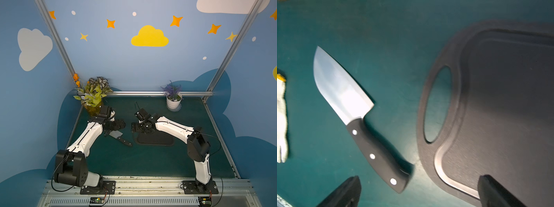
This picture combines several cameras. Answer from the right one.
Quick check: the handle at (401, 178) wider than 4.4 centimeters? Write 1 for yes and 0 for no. 0
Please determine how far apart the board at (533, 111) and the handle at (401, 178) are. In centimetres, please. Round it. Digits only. 18
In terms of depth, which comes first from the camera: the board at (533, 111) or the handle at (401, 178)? board
